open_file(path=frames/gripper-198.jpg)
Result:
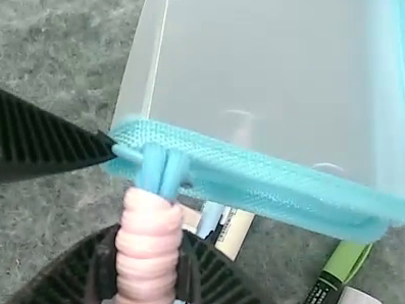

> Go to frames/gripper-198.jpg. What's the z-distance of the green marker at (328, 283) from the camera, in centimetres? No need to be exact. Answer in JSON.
{"estimate_cm": 24}
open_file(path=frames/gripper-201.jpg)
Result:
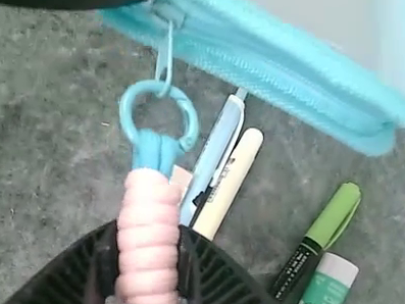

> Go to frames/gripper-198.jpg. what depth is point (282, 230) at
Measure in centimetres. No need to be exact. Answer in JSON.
{"estimate_cm": 25}
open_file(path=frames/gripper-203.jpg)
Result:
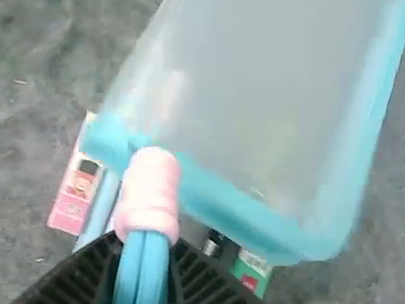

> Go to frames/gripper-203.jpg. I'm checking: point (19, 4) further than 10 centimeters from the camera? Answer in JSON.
{"estimate": true}
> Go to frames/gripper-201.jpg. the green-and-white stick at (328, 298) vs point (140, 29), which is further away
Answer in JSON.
{"estimate": "green-and-white stick at (328, 298)"}
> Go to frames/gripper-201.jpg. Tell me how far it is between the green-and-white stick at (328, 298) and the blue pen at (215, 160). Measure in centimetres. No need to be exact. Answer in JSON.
{"estimate_cm": 10}
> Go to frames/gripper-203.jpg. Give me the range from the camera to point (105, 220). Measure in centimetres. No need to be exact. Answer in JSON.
{"estimate_cm": 23}
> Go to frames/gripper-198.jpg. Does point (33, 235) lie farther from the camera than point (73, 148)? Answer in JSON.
{"estimate": true}
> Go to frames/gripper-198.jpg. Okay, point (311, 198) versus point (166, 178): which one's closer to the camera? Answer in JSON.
{"estimate": "point (166, 178)"}
